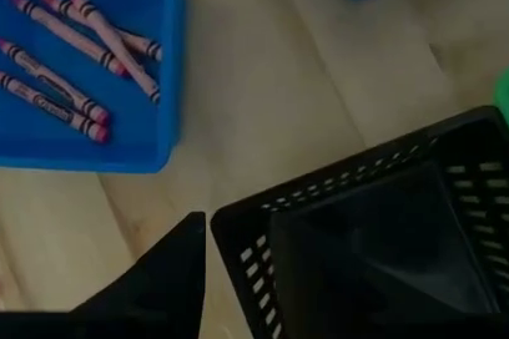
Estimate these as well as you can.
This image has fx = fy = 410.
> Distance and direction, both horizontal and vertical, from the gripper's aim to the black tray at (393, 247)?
Right by 0.080 metres, down by 0.050 metres.
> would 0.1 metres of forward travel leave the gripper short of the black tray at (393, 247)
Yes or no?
No.
